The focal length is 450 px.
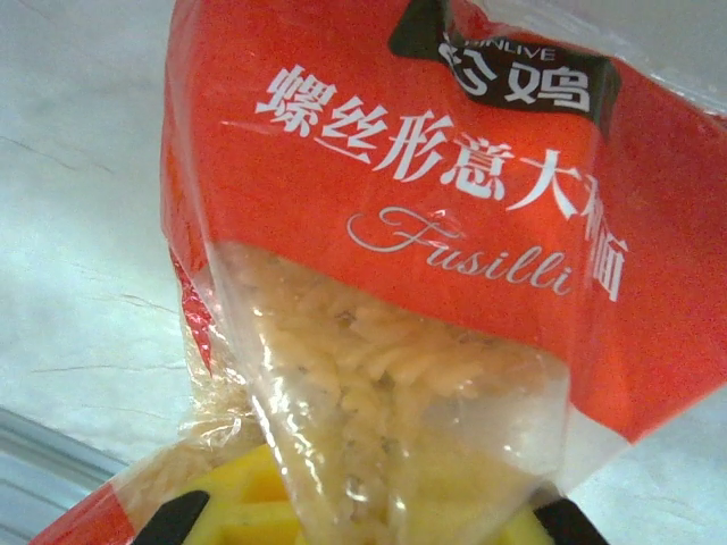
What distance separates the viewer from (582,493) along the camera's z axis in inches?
8.34

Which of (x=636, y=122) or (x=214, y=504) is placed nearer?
(x=214, y=504)

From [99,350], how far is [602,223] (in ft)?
0.859

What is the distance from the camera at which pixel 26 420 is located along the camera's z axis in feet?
0.849

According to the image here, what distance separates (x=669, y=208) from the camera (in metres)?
0.189

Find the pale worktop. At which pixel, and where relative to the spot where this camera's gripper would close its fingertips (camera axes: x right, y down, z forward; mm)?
(80, 170), offset (-150, -90, 143)

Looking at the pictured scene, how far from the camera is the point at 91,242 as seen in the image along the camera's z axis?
239 mm

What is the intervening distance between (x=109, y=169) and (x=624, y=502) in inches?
12.03

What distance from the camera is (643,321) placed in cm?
18.9

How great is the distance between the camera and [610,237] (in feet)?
0.620

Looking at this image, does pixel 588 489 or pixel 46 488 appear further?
pixel 46 488

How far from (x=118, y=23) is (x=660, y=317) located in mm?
291

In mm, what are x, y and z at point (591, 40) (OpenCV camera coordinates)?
(101, -101, 191)

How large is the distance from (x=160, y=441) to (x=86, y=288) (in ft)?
0.306

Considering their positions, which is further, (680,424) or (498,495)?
(680,424)

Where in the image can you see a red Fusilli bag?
[454,227]

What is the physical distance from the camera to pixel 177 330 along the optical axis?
23.7cm

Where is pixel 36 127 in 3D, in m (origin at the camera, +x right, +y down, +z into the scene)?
(-0.172, -0.079, 0.237)

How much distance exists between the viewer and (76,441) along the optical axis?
10.03 inches
